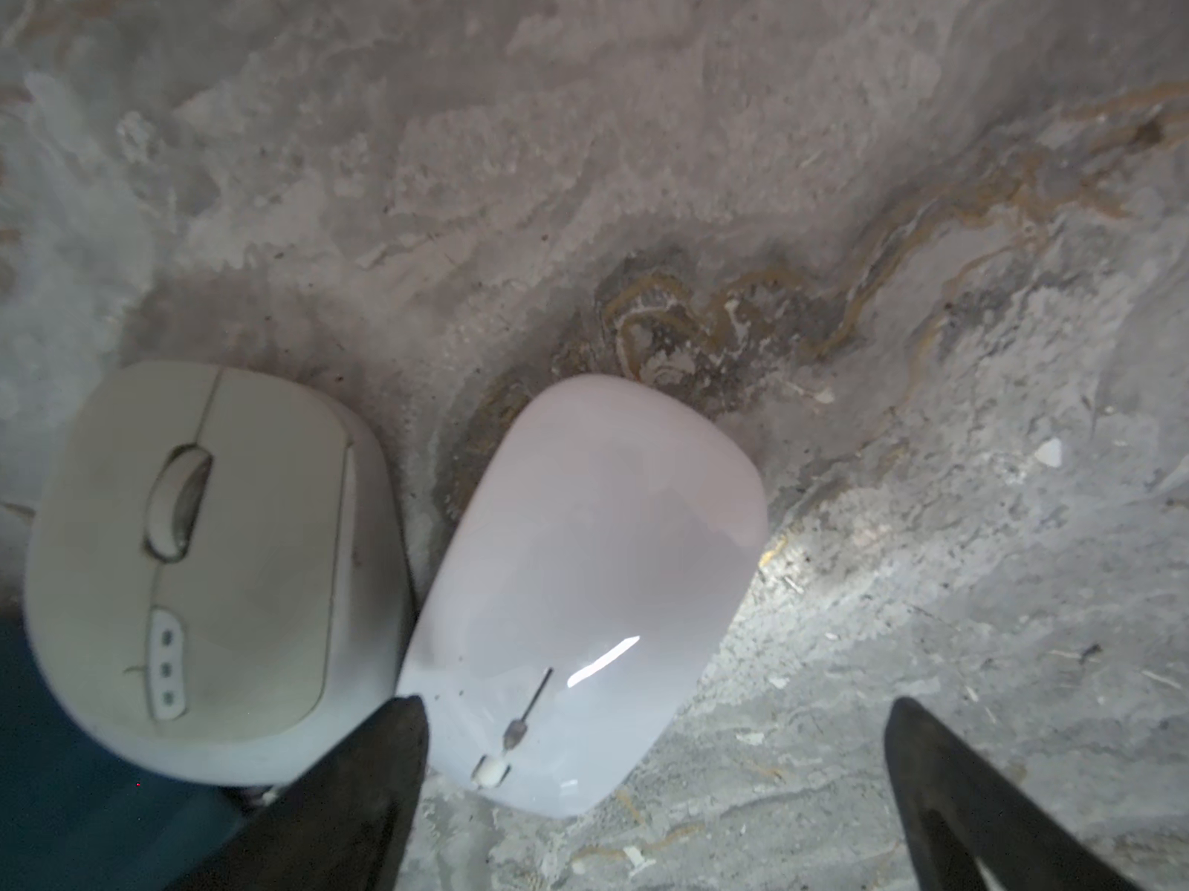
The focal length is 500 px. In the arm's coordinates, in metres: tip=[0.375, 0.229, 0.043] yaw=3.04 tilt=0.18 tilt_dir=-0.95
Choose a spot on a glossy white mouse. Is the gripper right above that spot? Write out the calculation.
Glossy white mouse: at (595, 587)
Where the gripper would land: (663, 698)
Gap right in the image ≈ -0.013 m
Gap up in the image ≈ 0.025 m
Image right, in the arm's axes = (cos(yaw), sin(yaw)) = (cos(3.04), sin(3.04)) = (-0.995, 0.101)
Image up, in the arm's axes = (-sin(yaw), cos(yaw)) = (-0.101, -0.995)
Move = gap right × image right + gap up × image up = -0.013 × (-0.995, 0.101) + 0.025 × (-0.101, -0.995) = (0.010, -0.026) m
New position = tip + move = (0.375, 0.229) + (0.010, -0.026) = (0.385, 0.203) m
Length of the move = √(0.010² + (-0.026)²) = 0.028 m
Lined up (within 0.02 m)? 0.028 ≥ 0.02, so no
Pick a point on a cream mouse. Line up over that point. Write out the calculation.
Cream mouse: at (216, 555)
Where the gripper would land: (663, 698)
Gap right in the image ≈ -0.080 m
Gap up in the image ≈ 0.031 m
Image right, in the arm's axes = (cos(yaw), sin(yaw)) = (cos(3.04), sin(3.04)) = (-0.995, 0.101)
Image up, in the arm's axes = (-sin(yaw), cos(yaw)) = (-0.101, -0.995)
Move = gap right × image right + gap up × image up = -0.080 × (-0.995, 0.101) + 0.031 × (-0.101, -0.995) = (0.076, -0.039) m
New position = tip + move = (0.375, 0.229) + (0.076, -0.039) = (0.451, 0.190) m
Length of the move = √(0.076² + (-0.039)²) = 0.085 m
Lined up to begin with (within 0.02 m)? 0.085 ≥ 0.02, so no
